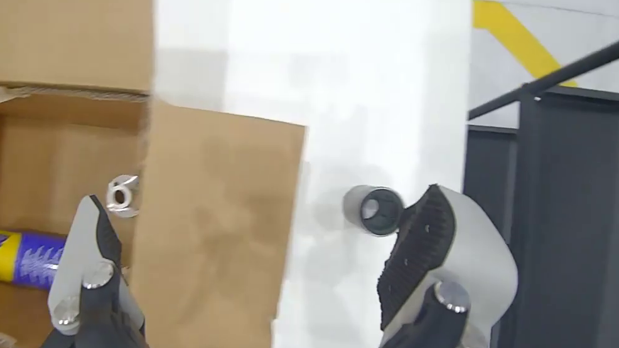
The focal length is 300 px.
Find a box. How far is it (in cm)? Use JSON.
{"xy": [219, 213], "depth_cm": 23.2}
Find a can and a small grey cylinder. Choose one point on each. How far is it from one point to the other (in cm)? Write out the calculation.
Can: pixel (19, 255), depth ≈ 33.9 cm
Small grey cylinder: pixel (371, 207), depth ≈ 32.2 cm
Offset across the image ≈ 41.0 cm
Depth offset = 33.9 − 32.2 = 1.7 cm
Distance = √(offset across the image² + depth offset²) = √(41.0² + 1.7²) = 41.0 cm
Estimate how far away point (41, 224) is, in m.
0.401
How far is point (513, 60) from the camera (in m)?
0.998
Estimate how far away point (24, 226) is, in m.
0.403
